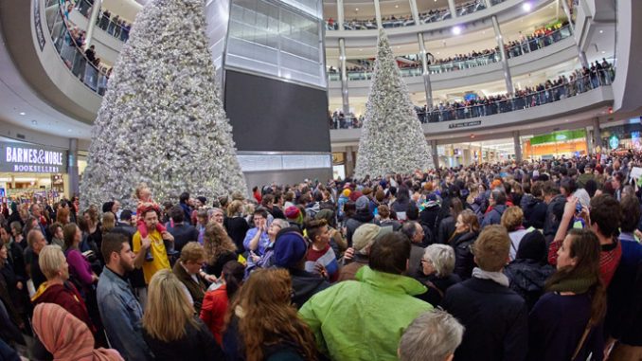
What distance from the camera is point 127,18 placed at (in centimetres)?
2780

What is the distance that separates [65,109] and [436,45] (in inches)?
1262

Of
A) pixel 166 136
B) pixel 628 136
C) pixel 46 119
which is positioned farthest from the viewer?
pixel 628 136

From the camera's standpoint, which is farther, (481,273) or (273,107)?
(273,107)

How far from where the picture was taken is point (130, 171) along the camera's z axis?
8.94 meters

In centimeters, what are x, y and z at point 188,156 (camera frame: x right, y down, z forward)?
(-287, -52, 941)

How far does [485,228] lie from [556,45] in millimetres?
31428

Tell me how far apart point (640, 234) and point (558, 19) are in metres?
36.3

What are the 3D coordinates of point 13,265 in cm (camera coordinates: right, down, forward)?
(-407, 113, 572)

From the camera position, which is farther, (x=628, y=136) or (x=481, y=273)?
(x=628, y=136)

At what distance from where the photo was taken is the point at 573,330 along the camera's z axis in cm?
256

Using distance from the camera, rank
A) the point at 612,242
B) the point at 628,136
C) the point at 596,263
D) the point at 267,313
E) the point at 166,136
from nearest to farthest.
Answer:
the point at 267,313, the point at 596,263, the point at 612,242, the point at 166,136, the point at 628,136

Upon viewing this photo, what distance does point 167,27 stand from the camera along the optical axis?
32.1ft

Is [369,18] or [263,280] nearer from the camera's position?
[263,280]

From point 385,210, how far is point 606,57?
94.6 ft

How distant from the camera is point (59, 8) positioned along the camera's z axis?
10.8m

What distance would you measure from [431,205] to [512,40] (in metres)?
37.6

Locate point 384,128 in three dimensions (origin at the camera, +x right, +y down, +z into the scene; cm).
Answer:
(273, -222, 1844)

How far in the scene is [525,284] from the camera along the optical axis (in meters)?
3.24

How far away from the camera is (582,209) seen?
4398 millimetres

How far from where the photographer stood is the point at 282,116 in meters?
16.6

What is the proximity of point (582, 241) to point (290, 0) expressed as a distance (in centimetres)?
1746

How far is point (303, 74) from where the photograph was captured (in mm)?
18094
